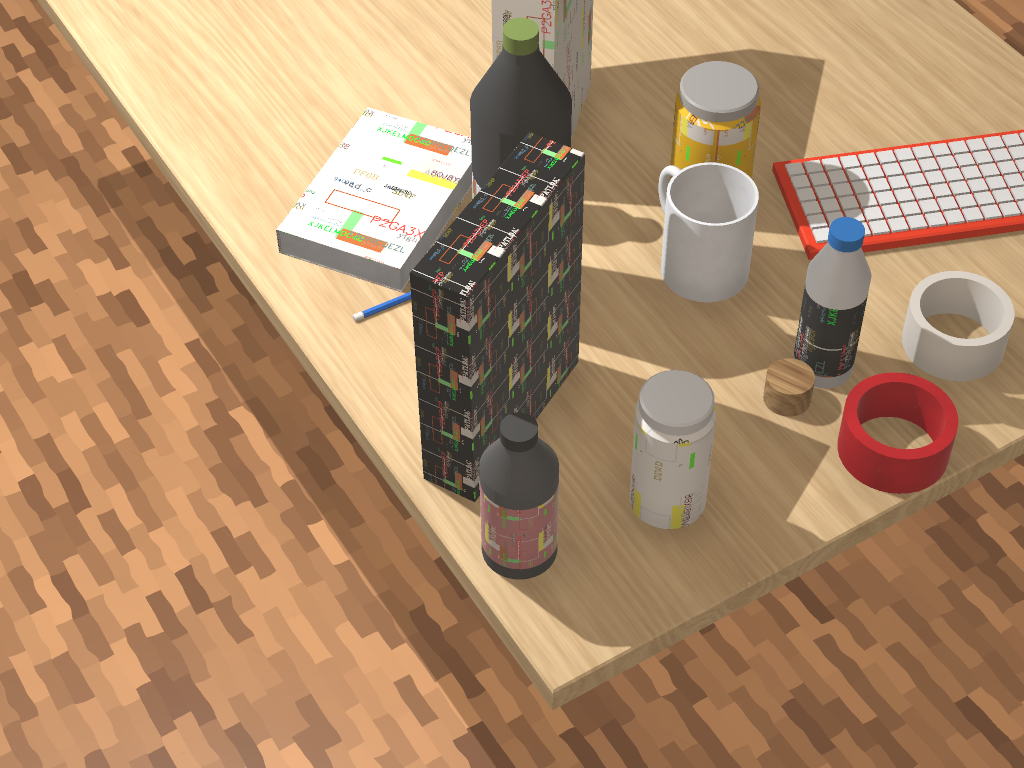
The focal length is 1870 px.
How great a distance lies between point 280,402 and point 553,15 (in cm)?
105.4

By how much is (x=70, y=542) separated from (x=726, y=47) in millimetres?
1088

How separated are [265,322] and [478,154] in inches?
45.10

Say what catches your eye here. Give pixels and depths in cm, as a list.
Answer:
- box (498, 309): 148.8 cm
- book (380, 199): 181.9 cm

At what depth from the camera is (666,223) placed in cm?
173.9

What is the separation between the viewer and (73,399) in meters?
2.621

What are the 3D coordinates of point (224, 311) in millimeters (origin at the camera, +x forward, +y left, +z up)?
(2729, 420, 106)

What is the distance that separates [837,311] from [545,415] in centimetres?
27.5

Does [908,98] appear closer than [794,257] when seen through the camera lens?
No

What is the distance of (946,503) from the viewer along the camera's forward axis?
8.178ft

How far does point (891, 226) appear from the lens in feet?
5.945

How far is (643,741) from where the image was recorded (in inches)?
88.98

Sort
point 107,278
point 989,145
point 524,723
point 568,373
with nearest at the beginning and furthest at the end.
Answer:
point 568,373
point 989,145
point 524,723
point 107,278

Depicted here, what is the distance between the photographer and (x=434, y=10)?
206.2 centimetres

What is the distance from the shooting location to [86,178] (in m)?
2.917

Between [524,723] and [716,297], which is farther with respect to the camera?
[524,723]

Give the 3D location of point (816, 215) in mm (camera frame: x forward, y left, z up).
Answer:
(1823, -297, 164)

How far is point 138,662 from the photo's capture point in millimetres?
2338
